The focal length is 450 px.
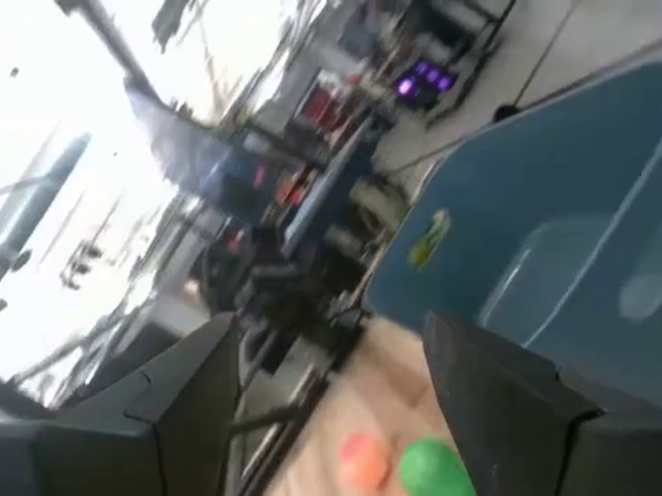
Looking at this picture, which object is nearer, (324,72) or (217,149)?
(217,149)

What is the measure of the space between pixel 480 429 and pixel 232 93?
4788 mm

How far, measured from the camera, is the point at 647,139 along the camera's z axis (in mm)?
291

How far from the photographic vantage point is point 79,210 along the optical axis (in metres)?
3.744

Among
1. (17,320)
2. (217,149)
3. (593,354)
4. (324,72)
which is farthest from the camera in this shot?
(324,72)

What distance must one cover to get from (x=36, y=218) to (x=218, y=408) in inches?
159.53

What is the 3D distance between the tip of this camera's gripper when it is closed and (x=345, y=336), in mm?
661

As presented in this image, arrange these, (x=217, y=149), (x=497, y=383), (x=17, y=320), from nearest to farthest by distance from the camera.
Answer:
1. (x=497, y=383)
2. (x=217, y=149)
3. (x=17, y=320)

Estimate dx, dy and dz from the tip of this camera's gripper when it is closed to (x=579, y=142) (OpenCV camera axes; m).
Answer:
(0.176, -0.094, 0.226)

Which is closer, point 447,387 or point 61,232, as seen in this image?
point 447,387

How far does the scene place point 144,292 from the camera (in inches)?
164.95

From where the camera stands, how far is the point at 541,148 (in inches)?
14.69

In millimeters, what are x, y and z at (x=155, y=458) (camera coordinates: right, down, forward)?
(-23, 27, 56)

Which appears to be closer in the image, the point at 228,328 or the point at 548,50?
the point at 228,328

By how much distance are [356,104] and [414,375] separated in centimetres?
464.5

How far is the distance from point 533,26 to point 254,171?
11.954 feet

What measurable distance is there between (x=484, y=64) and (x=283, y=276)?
4.433 m

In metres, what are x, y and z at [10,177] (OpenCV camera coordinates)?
(-2.437, -0.541, 3.182)

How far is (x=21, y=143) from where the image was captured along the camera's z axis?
10.266ft

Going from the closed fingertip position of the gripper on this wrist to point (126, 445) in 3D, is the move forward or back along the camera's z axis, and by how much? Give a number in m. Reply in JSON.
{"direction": "back", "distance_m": 0.061}

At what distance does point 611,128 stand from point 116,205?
4.198m

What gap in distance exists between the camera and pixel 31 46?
2.789 metres

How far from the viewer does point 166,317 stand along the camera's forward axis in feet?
14.292

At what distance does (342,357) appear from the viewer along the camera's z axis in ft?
2.456

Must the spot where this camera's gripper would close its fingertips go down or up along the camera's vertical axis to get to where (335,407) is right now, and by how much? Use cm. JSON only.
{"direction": "down", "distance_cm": 21.9}

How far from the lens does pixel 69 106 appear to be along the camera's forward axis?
3.393m

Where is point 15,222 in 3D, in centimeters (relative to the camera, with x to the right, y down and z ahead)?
(-247.2, -20.1, 328.8)
